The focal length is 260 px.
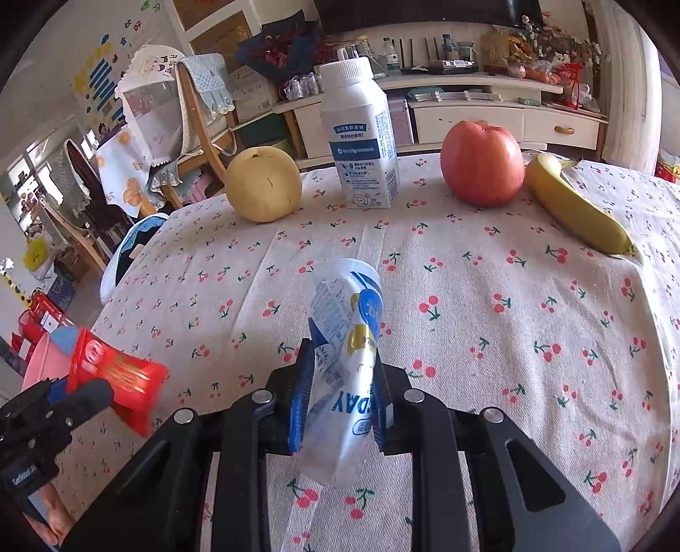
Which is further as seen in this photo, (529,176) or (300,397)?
(529,176)

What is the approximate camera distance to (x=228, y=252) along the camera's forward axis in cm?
25.1

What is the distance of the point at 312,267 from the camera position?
20.1 cm

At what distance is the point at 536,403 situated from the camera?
0.09 meters

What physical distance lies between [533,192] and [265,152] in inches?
10.26

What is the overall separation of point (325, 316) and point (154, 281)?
0.28 m

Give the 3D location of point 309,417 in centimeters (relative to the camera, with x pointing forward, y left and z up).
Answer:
(9.4, 1.3, -5.4)

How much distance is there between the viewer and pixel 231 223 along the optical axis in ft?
0.96

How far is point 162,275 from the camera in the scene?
268 mm

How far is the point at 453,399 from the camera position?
0.368 feet

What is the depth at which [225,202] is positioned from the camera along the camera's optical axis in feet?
1.14

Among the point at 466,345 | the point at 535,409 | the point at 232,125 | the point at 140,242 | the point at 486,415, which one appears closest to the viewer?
the point at 486,415

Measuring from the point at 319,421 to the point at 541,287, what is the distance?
15.2 cm

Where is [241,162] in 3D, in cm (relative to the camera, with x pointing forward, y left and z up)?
(22.5, 9.8, 11.6)

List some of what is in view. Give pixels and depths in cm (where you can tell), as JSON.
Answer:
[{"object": "red snack wrapper", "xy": [116, 375]}, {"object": "crumpled white-and-blue pouch", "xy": [347, 361], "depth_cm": 8.8}]

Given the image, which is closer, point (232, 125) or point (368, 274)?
point (368, 274)

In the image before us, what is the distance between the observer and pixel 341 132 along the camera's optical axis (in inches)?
7.15

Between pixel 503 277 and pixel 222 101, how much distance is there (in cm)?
139.4
